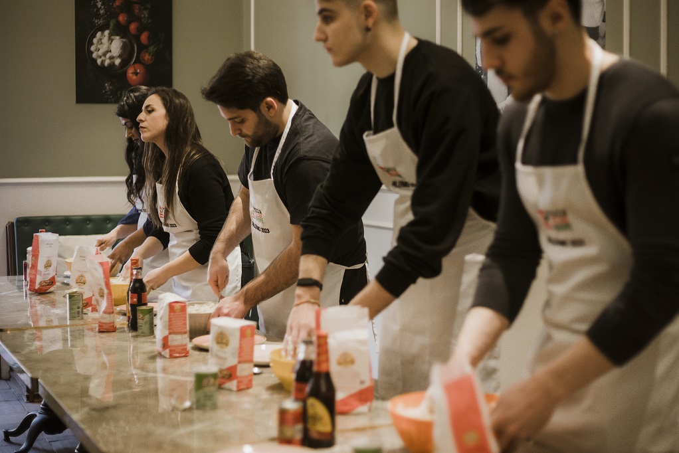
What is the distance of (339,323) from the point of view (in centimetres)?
155

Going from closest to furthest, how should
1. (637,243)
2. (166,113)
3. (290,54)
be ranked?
1. (637,243)
2. (166,113)
3. (290,54)

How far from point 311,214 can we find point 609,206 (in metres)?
1.06

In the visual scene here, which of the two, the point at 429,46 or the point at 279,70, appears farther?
the point at 279,70

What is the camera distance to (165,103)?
11.2 feet

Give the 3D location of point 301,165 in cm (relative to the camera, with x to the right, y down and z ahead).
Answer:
(-13, -21, 247)

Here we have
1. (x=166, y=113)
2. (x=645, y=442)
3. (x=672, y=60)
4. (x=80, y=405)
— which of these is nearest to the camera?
(x=645, y=442)

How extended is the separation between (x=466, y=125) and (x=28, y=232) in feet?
15.8

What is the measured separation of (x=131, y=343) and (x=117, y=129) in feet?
13.1

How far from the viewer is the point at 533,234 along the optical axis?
142 cm

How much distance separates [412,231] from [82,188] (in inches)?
192

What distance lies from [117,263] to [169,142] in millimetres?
905

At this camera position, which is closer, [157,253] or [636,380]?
[636,380]

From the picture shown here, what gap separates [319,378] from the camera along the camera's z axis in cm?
135

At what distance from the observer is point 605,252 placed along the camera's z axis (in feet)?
4.08

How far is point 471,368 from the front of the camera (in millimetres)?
1110

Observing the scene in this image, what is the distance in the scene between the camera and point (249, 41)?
6.30 metres

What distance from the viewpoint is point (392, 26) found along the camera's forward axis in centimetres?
182

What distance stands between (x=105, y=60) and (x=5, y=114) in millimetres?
898

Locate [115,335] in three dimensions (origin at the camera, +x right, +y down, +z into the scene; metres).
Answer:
(-0.80, 0.39, 2.56)

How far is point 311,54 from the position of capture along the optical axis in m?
5.36

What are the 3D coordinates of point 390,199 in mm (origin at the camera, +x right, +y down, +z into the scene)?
(321, -168, 4449)

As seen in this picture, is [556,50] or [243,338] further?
[243,338]
